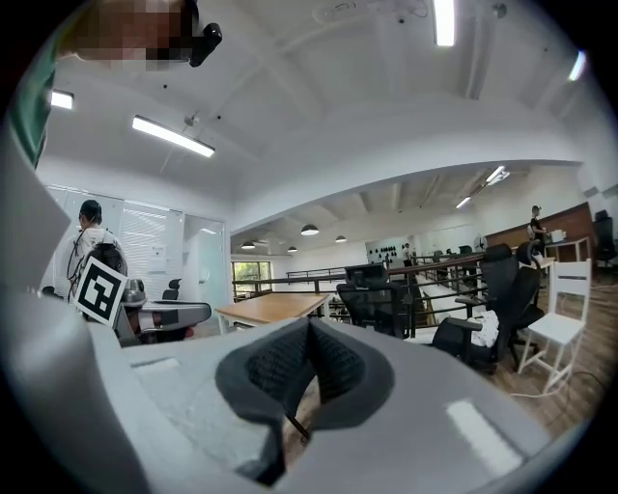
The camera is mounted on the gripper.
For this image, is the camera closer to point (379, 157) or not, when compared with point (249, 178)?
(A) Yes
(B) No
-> (A) Yes
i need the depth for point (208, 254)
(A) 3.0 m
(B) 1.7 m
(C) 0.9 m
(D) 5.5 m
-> (A) 3.0 m
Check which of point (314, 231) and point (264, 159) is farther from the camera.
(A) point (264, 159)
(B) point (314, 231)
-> (B) point (314, 231)
